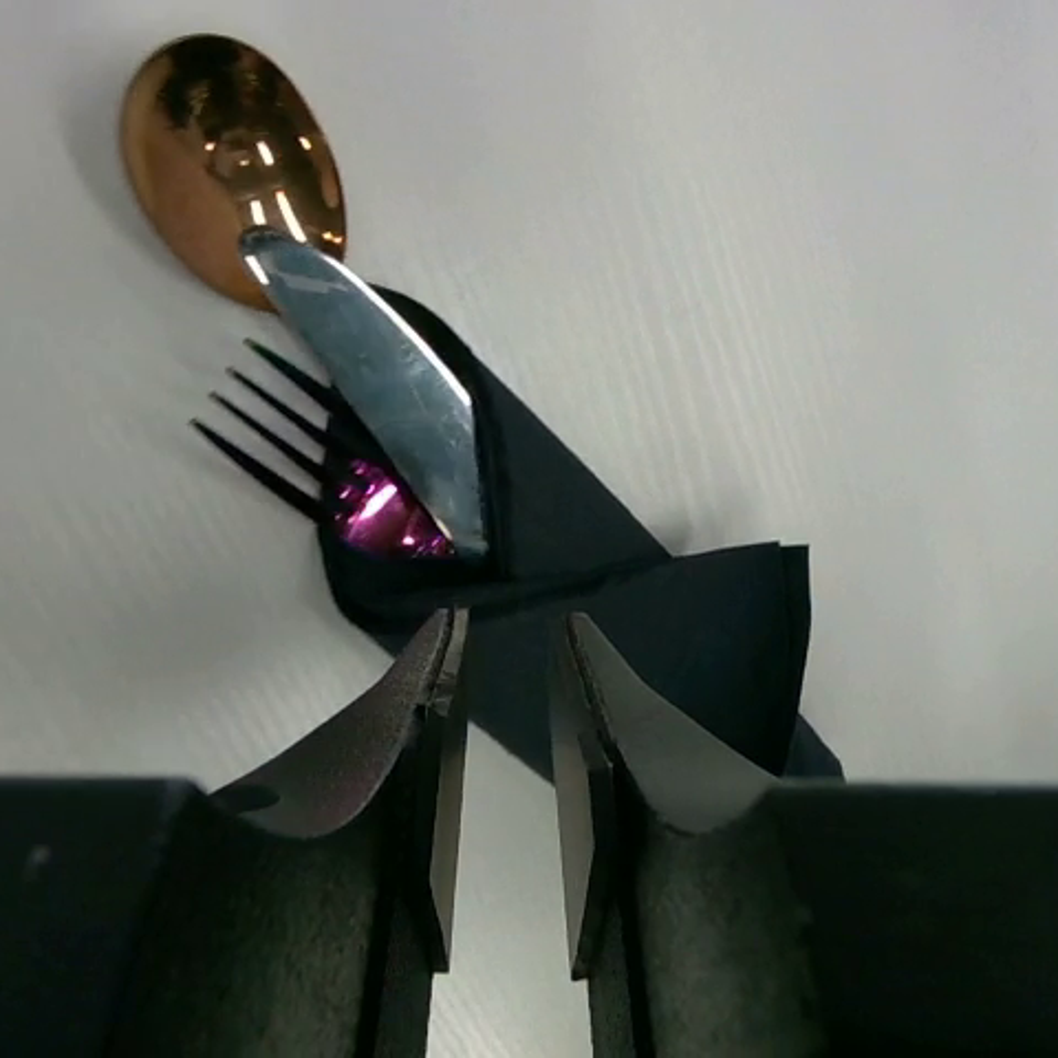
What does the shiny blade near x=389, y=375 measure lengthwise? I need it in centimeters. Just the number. 7.1
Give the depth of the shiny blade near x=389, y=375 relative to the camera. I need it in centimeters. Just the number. 18.8
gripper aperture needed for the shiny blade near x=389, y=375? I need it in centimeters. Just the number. 2.1
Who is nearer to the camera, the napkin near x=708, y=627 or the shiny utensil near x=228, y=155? shiny utensil
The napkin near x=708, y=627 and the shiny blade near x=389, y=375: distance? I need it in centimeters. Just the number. 10.9
